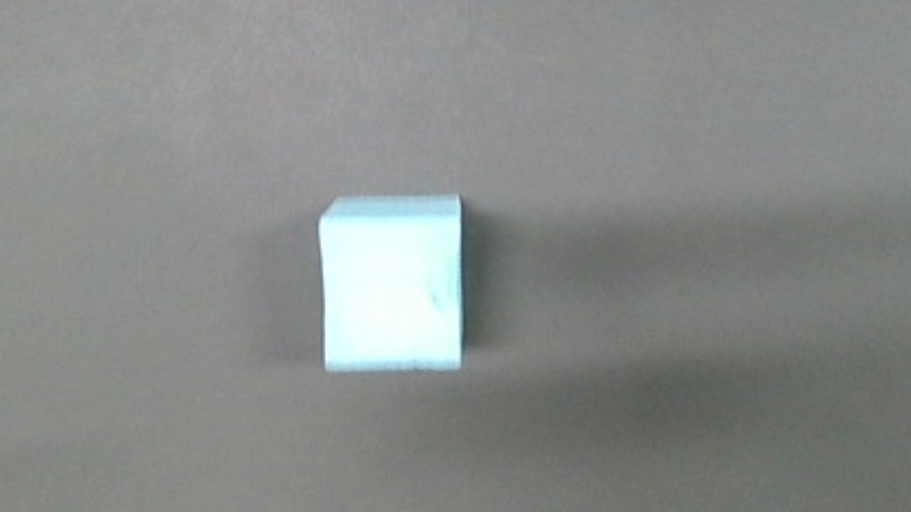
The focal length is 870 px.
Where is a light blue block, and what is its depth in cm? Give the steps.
Pixel: (390, 248)
Opposite edges: (324, 284), (460, 281)
Size in pixels = sqrt((460 - 324)^2 + (284 - 281)^2) = 136 px
Real size: about 5.5 cm
Depth = focal length * real size / size in pixels = 870 * 5.5 / 136 = 35.2 cm
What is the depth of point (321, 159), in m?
0.403
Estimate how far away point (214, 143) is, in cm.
40.3
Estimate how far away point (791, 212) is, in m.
0.403
